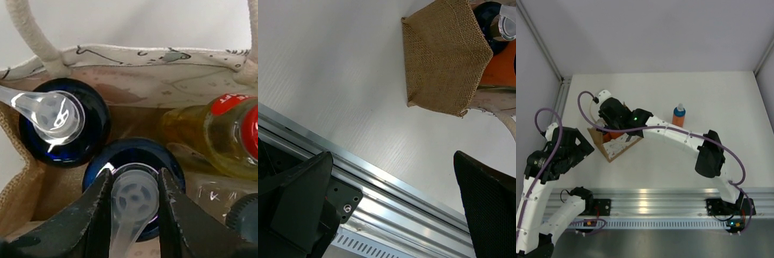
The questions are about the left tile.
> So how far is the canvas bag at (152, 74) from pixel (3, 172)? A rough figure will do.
Approx. 7 inches.
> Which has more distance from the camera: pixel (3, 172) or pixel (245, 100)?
Pixel (3, 172).
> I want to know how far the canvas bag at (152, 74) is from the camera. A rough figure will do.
Approx. 9 inches.
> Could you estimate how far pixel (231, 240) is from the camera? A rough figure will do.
Approx. 3 inches.
